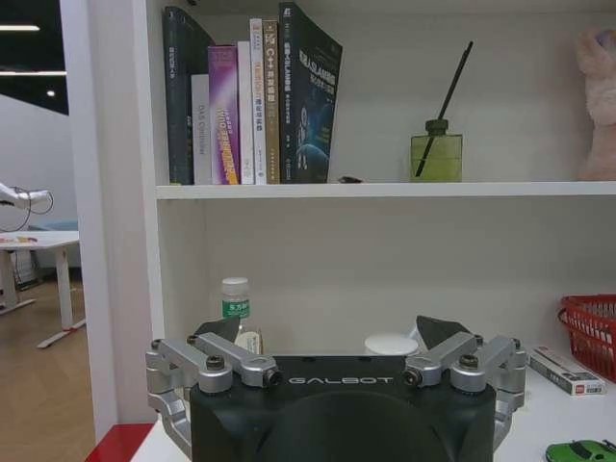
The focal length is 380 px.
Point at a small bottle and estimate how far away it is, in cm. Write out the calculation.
Location: (441, 166)
Edge pixels: (411, 150), (461, 151)
Size in pixels = √((461 - 411)² + (151 - 150)²) = 50 px
Real size ≈ 8.7 cm
Depth = focal length × real size / size in pixels = 380 × 8.7 / 50 = 66.1 cm
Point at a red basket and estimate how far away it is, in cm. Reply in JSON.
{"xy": [589, 317], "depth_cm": 67.5}
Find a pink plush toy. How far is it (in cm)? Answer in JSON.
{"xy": [595, 47], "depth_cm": 65.2}
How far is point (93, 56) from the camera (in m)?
0.734
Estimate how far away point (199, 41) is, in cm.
60.4
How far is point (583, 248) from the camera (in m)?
0.775
